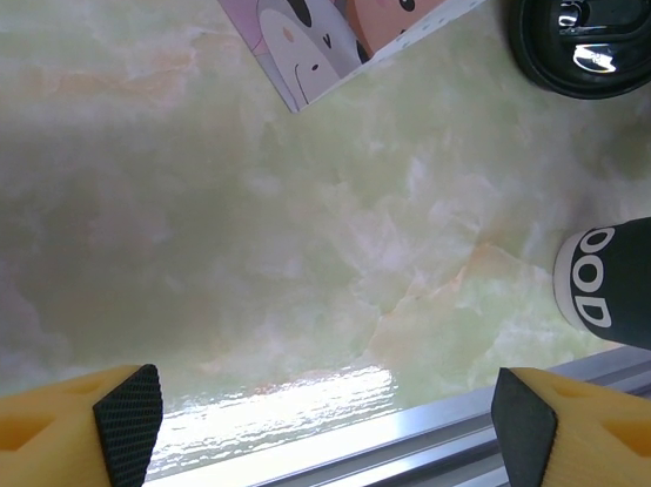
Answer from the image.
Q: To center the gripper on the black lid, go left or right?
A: right
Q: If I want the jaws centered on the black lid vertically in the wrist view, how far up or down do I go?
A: 5 cm up
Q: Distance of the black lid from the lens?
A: 23 cm
